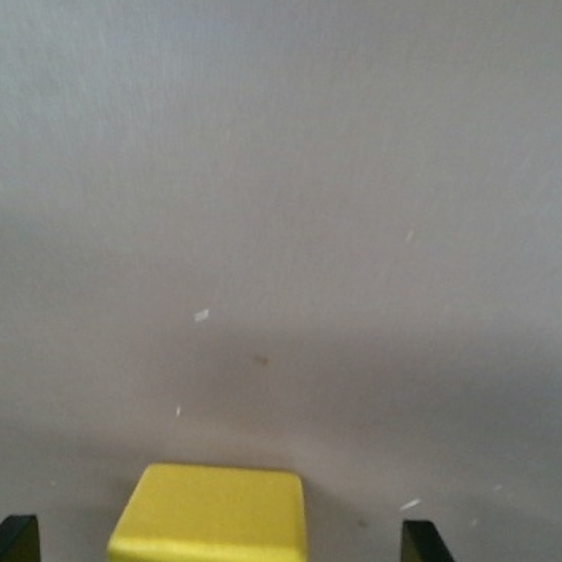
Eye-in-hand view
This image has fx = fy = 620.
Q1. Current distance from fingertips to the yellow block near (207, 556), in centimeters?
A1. 1.8 cm

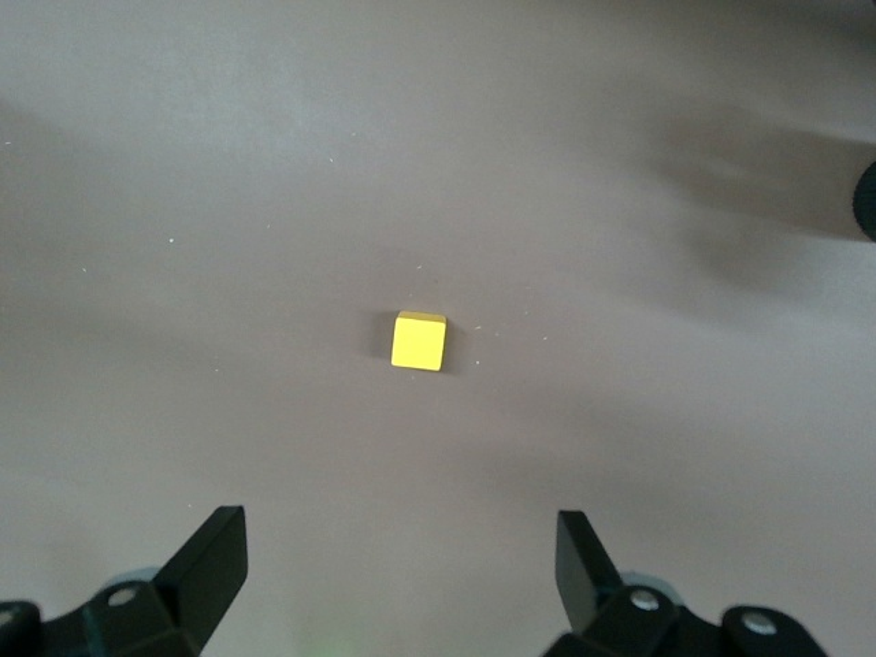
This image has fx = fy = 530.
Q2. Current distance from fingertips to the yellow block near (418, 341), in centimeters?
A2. 36.4 cm

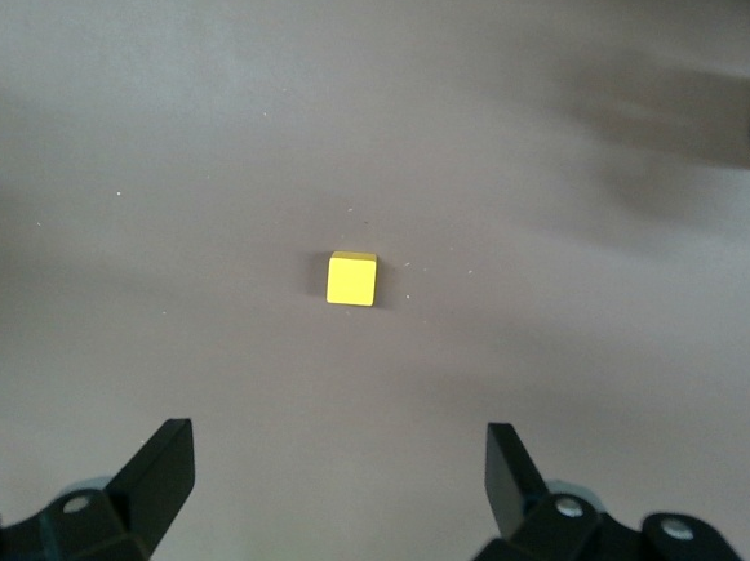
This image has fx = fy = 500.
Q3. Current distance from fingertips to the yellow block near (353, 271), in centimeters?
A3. 36.7 cm

